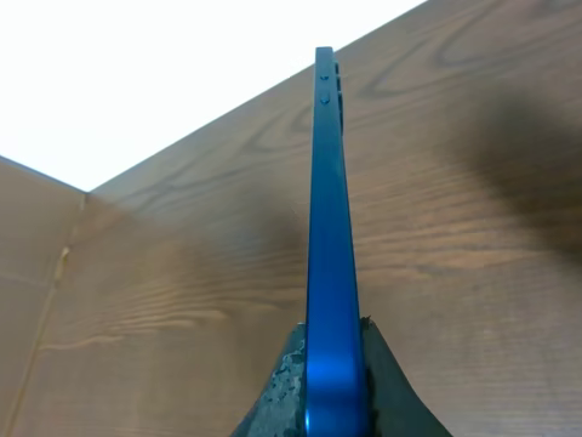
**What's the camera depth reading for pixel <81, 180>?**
About 901 millimeters

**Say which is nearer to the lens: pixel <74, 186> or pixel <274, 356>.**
Pixel <274, 356>

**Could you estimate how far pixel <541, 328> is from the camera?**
About 271 millimeters

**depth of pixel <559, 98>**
About 325 millimeters

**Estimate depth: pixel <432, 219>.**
About 361 millimeters

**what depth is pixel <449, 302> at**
About 321 millimeters

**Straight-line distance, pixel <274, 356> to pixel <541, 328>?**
About 255 millimeters

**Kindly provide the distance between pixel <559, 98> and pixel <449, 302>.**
About 205 millimeters

